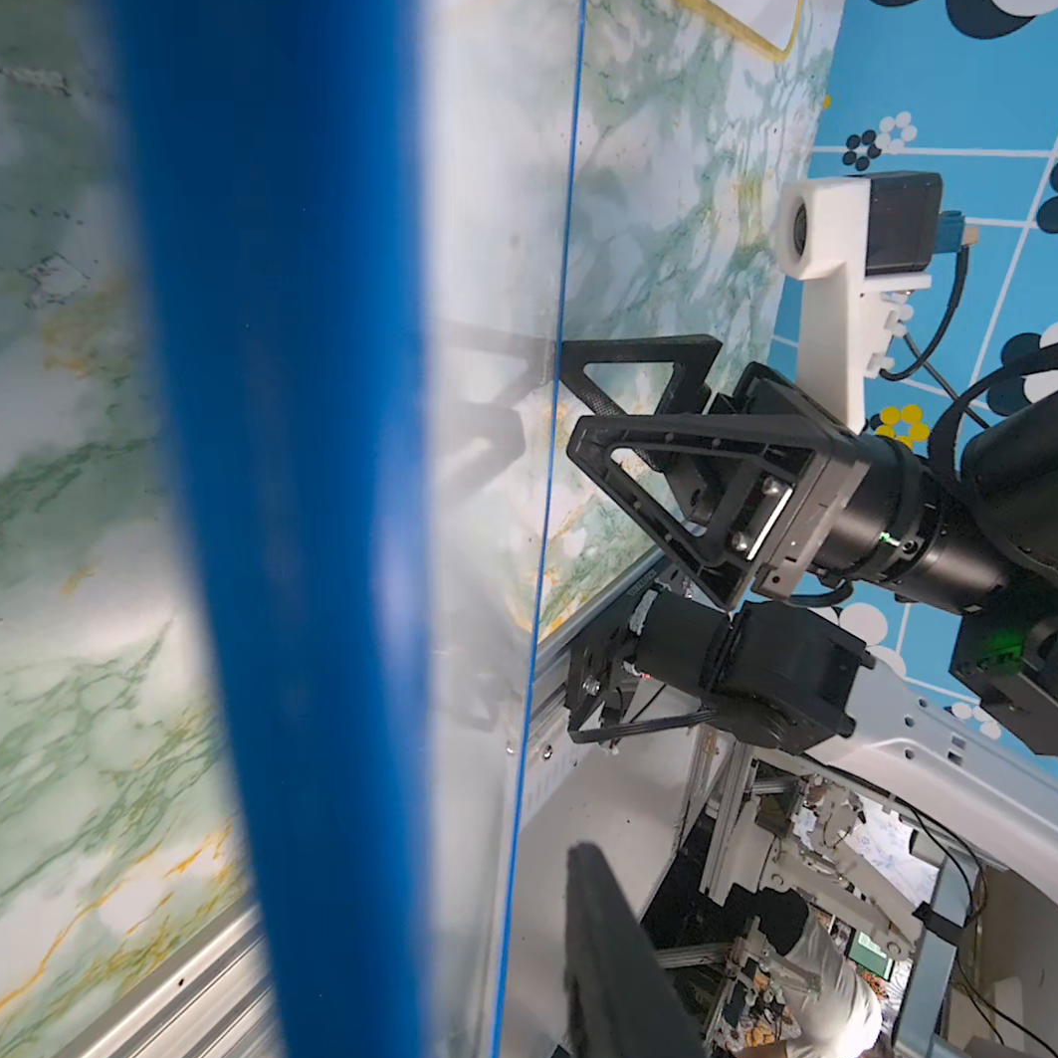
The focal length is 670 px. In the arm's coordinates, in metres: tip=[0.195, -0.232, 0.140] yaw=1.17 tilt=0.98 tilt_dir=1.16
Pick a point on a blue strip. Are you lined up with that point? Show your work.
Blue strip: at (566, 187)
Where the gripper would land if lowered straight down: (45, 588)
Gap right in the picture ≈ 0.234 m
Gap up in the picture ≈ 0.068 m
Picture right, in the arm's axes = (cos(yaw), sin(yaw)) = (cos(1.17), sin(1.17)) = (0.390, 0.921)
Picture up, in the arm's axes = (-sin(yaw), cos(yaw)) = (-0.921, 0.390)
Move = gap right × picture right + gap up × picture up = 0.234 × (0.390, 0.921) + 0.068 × (-0.921, 0.390) = (0.029, 0.242) m
Goal = tip + move = (0.195, -0.232) + (0.029, 0.242) = (0.224, 0.010) m
Length of the move = √(0.029² + 0.242²) = 0.244 m
Lined up (within 0.02 m)? 0.244 ≥ 0.02, so no
